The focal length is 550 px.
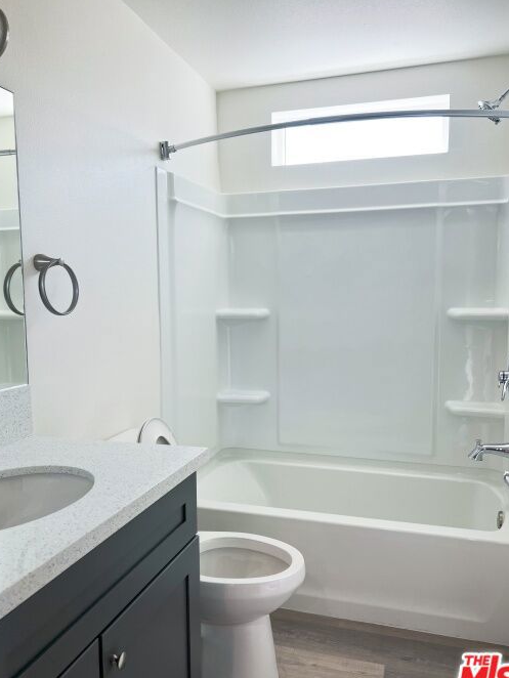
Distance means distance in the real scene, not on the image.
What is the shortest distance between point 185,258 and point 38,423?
4.15ft

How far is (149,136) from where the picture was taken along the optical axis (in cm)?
240

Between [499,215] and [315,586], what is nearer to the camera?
[315,586]

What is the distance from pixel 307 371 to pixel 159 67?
1.72m

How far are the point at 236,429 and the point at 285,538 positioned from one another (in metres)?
1.05

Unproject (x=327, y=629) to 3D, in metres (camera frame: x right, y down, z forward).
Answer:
(0.29, 1.17, 2.21)

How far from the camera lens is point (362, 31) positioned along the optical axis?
2.38 meters

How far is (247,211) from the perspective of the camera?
125 inches

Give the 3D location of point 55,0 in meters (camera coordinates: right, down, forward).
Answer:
(-0.64, -1.09, 1.79)

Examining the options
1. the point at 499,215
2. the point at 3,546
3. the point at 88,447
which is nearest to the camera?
the point at 3,546

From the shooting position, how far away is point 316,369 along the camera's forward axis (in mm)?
3150

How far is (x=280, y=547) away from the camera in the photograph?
201 centimetres

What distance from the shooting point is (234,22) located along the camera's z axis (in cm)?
231

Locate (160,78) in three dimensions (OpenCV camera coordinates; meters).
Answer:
(-0.42, -1.17, 2.48)

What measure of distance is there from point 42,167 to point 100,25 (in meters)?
0.69

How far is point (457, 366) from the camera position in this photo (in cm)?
289

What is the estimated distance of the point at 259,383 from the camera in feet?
10.7

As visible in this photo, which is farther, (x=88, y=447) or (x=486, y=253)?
(x=486, y=253)

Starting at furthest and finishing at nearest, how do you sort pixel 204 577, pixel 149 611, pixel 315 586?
1. pixel 315 586
2. pixel 204 577
3. pixel 149 611

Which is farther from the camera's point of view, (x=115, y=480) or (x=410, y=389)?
(x=410, y=389)

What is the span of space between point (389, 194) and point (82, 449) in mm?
2131

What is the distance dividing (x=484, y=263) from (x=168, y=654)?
2.34 metres

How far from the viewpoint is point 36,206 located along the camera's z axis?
1.72 meters
